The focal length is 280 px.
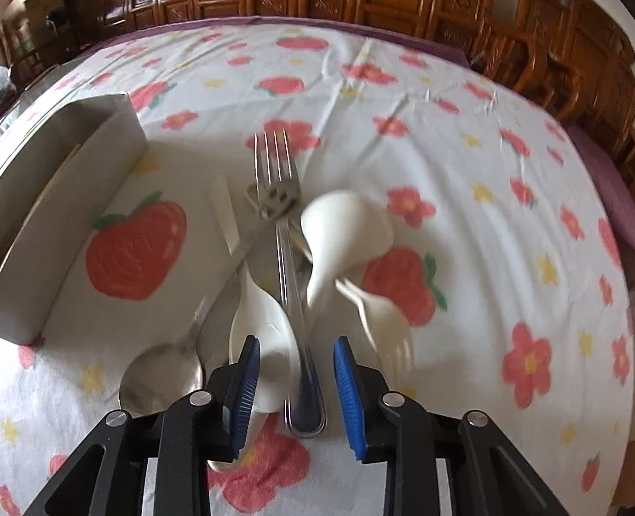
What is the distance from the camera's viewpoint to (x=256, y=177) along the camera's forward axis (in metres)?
0.188

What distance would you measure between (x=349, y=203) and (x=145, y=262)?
0.127 meters

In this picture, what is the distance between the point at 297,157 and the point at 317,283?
10.9cm

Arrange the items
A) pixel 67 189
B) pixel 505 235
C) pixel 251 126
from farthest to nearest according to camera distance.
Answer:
pixel 251 126 → pixel 505 235 → pixel 67 189

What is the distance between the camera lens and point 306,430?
0.115m

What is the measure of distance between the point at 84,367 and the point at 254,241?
132 mm

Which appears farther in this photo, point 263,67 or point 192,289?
point 263,67

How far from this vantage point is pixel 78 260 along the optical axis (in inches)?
5.78

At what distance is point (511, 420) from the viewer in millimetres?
120

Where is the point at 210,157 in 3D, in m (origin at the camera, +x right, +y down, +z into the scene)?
(-0.080, -0.079, 0.198)

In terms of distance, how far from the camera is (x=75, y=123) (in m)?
0.184

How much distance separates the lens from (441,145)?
0.229 metres

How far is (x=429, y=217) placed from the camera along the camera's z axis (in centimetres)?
18.4

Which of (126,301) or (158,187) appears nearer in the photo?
(126,301)

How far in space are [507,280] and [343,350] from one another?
5.43 inches

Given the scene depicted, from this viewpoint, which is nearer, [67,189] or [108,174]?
[67,189]

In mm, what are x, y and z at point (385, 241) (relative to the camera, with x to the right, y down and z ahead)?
(38, -9, 153)

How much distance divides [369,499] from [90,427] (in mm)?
155

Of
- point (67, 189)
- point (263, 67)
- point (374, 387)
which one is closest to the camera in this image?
point (374, 387)

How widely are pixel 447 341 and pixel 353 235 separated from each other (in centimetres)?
8.0

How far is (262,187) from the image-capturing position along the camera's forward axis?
0.601 ft

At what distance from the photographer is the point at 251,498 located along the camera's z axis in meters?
0.096

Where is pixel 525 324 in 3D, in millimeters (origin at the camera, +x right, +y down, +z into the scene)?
(143, 42, 151)
